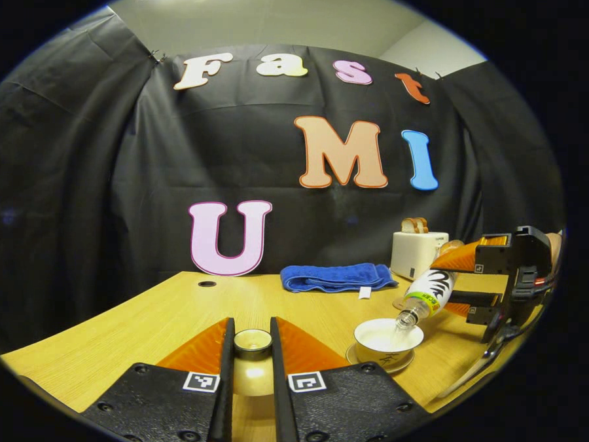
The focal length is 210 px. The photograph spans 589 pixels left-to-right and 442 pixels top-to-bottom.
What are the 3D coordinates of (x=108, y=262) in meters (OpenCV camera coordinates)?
(-0.634, 0.167, 0.498)

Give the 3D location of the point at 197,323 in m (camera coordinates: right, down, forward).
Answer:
(-0.156, 0.199, 0.287)

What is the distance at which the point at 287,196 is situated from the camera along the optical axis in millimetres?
720

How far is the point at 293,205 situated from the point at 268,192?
0.10 metres

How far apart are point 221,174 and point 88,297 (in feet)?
2.28

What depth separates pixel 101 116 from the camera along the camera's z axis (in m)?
0.43

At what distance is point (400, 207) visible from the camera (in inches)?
29.93

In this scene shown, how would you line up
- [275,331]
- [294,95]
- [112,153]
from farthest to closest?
1. [294,95]
2. [112,153]
3. [275,331]

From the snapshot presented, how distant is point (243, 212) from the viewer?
0.72 m

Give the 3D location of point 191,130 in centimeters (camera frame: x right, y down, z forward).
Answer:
(-39.9, -42.6, 70.3)

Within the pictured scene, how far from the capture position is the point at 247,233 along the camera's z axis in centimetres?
69.8

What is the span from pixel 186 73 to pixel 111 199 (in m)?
0.78

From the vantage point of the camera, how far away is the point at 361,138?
715mm

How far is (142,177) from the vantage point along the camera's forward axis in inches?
24.06

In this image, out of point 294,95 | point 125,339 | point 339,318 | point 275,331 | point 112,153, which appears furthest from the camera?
point 294,95

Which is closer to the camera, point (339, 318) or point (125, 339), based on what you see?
point (125, 339)

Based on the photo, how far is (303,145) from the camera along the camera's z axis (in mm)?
703

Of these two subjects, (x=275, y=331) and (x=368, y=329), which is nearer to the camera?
(x=275, y=331)

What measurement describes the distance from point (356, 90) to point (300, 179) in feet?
1.88

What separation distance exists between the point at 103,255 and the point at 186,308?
0.45 m

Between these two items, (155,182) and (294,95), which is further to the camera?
(294,95)

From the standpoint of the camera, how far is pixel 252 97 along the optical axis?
69.5cm

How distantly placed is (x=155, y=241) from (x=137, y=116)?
0.62 meters
